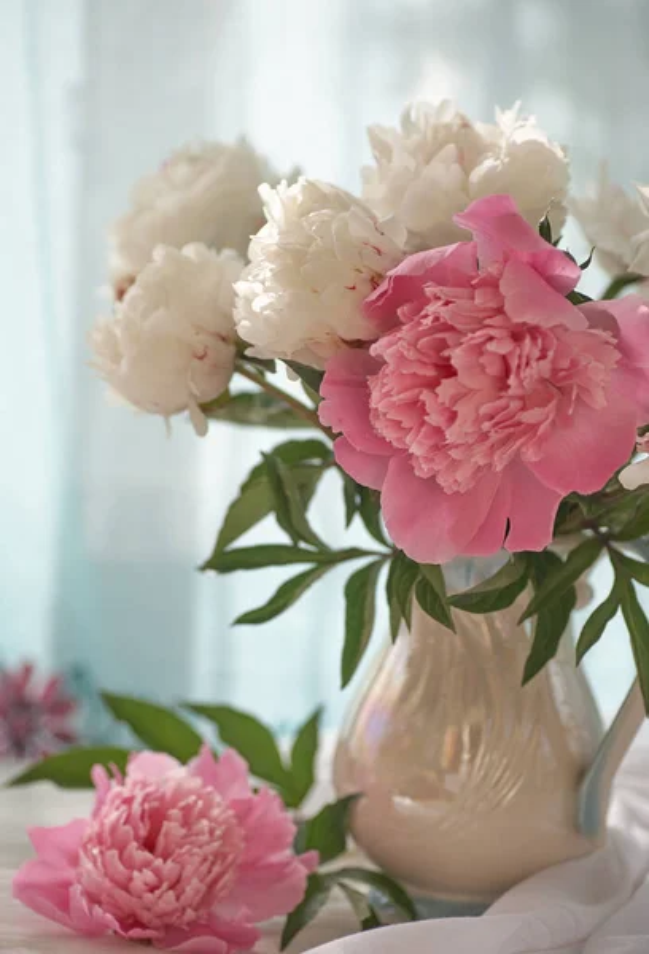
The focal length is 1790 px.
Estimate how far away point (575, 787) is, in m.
0.930
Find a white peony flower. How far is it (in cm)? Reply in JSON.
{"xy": [460, 170], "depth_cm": 82.0}
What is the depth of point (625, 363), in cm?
75.2
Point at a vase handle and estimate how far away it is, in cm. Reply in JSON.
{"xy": [608, 763], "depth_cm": 92.3}
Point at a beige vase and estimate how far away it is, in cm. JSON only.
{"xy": [478, 759], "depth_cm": 92.1}
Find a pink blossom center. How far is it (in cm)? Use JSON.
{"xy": [481, 383], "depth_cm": 72.5}
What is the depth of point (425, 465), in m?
0.741
